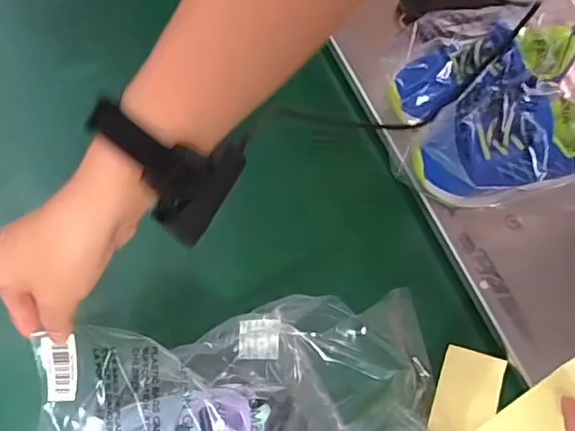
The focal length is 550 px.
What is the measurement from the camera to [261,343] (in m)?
0.479

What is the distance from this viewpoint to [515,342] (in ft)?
1.580

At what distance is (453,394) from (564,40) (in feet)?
1.052

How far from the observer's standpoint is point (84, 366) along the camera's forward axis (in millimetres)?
394

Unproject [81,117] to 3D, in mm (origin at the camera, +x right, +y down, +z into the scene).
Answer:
(-213, -97, 572)

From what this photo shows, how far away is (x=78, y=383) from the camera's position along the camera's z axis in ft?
1.281

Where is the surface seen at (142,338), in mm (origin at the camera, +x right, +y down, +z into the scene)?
(-112, 96, 405)

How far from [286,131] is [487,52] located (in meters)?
0.183

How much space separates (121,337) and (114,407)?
0.053 metres

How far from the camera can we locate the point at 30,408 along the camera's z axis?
48.7 centimetres

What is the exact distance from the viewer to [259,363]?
0.477m

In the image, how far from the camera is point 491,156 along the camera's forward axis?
0.491 meters

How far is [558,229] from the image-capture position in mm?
539

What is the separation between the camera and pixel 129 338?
404mm

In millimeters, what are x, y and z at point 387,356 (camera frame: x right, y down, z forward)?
(79, 114, 431)

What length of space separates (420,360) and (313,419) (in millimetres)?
104

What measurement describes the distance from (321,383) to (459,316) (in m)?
0.151
